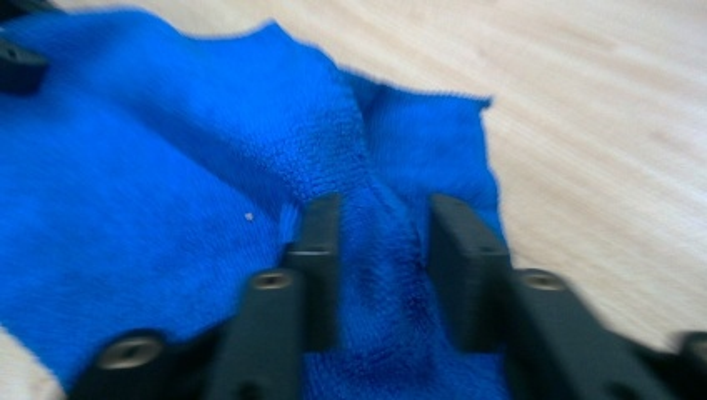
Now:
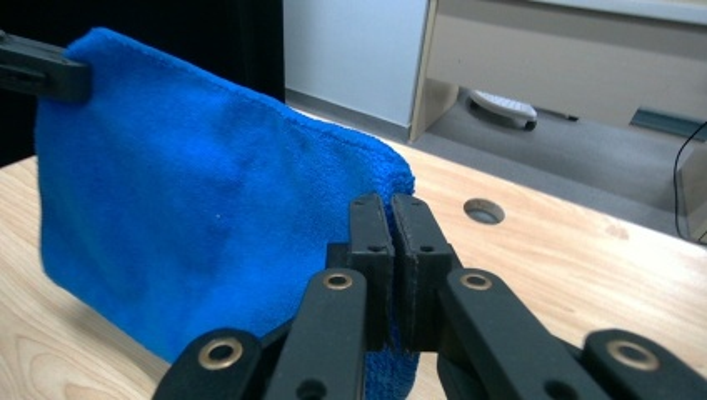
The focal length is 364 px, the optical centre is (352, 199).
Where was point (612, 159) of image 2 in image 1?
out of view
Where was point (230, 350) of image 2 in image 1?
on the gripper
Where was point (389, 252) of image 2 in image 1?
on the gripper
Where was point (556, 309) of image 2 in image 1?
out of view
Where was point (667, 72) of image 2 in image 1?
out of view
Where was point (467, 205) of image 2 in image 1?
out of view
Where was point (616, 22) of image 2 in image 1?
out of view
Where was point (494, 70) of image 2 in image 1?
out of view
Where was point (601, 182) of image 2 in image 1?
out of view
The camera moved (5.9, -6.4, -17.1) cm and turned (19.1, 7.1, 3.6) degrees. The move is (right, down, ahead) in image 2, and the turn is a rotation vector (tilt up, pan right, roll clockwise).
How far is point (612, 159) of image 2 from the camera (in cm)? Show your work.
Same point in image 1: out of view, so can't triangulate
Depth by eye: about 169.6 cm
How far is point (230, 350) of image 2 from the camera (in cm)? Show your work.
Same point in image 1: it moves with the camera, so can't triangulate
Depth by eye: about 5.8 cm
